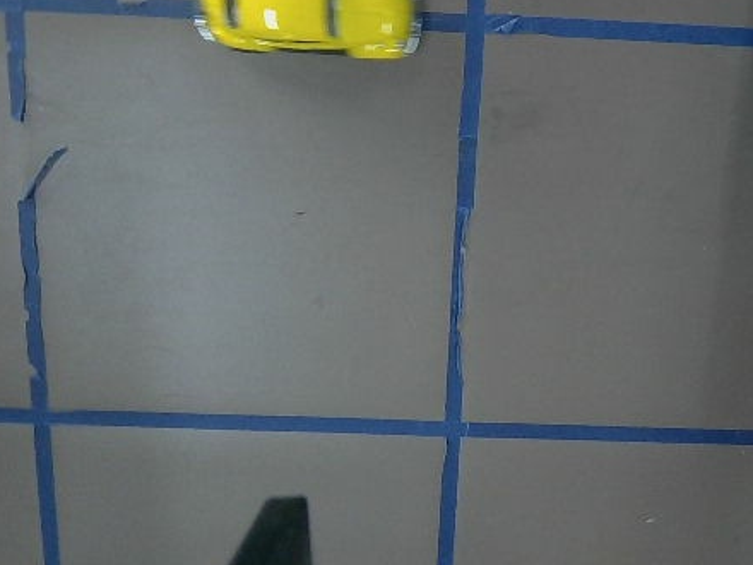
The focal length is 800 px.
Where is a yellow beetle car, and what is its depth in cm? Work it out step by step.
Position in the image: (262, 4)
Edge pixels: (199, 1), (416, 14)
Apparent size = √((416 − 199)² + (14 − 1)²) = 217 px
Real size ≈ 11.2 cm
Distance = focal length × real size ÷ apparent size = 800 × 11.2 ÷ 217 = 41.3 cm
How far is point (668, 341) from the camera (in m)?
0.478
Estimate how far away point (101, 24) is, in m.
0.427
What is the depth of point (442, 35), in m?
0.435
